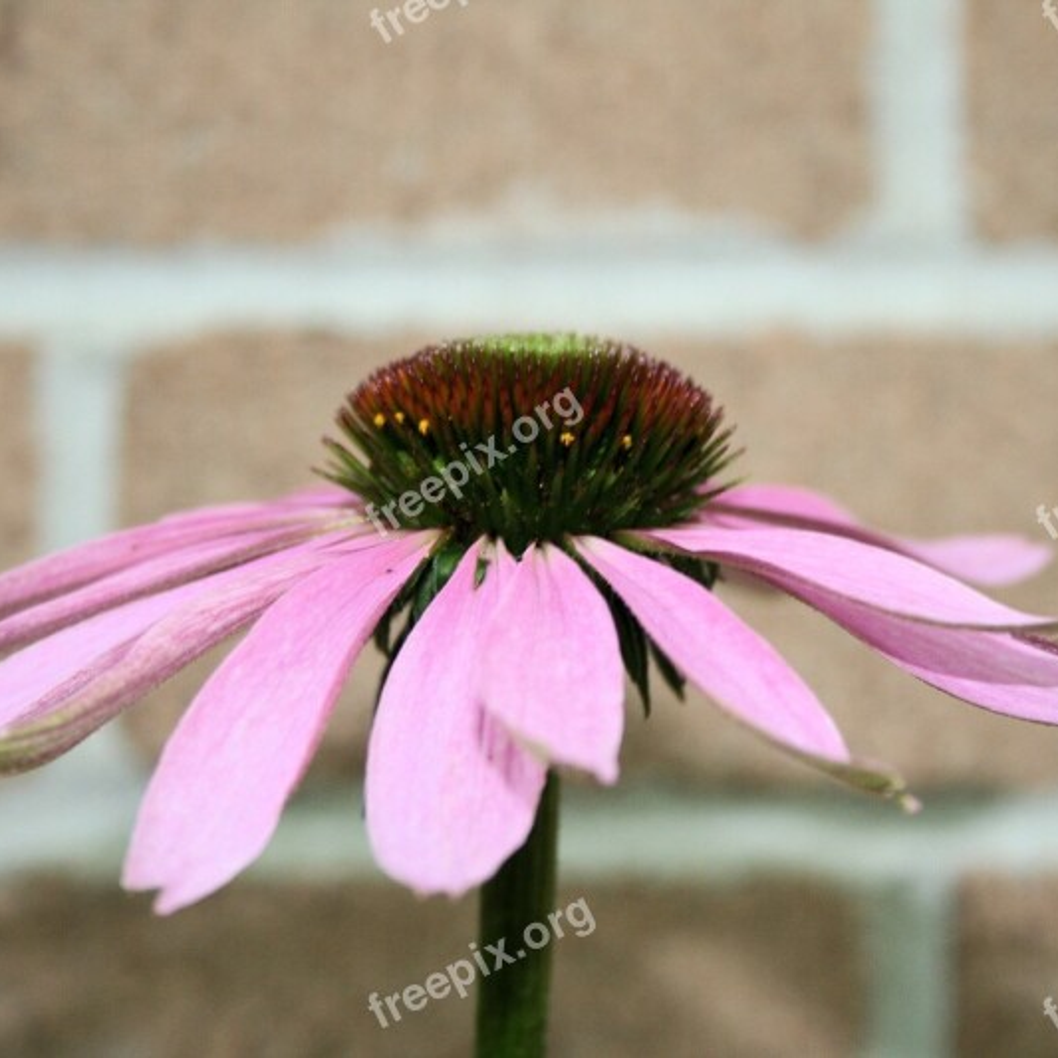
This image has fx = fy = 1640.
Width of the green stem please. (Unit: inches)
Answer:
0.2 inches
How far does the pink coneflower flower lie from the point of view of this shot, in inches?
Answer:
4.0 inches
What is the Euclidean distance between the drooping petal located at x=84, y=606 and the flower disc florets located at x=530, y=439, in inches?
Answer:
1.3 inches
